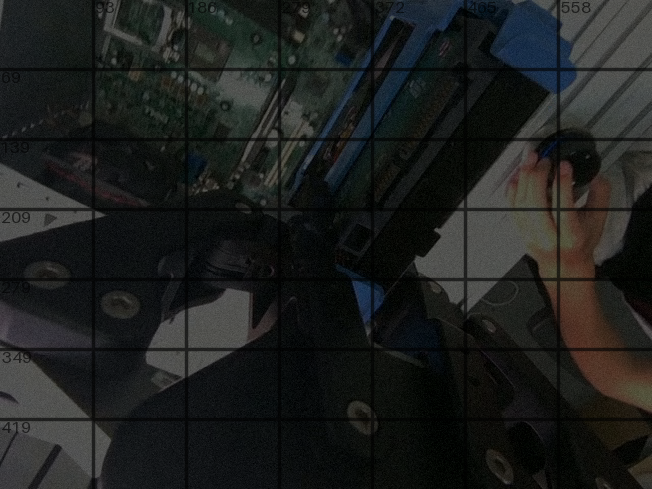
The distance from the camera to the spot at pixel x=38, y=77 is 0.328 metres.
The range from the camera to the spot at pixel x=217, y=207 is 0.103 metres.
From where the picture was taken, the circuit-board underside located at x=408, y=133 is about 0.106 metres away.
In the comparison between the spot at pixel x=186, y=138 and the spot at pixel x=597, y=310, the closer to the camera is the spot at pixel x=186, y=138.
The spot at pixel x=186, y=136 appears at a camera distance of 0.441 metres.
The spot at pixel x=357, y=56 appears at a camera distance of 0.390 metres.
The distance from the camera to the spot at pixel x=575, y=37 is 0.395 metres.
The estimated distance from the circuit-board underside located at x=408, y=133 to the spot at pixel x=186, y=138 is 0.387 metres.
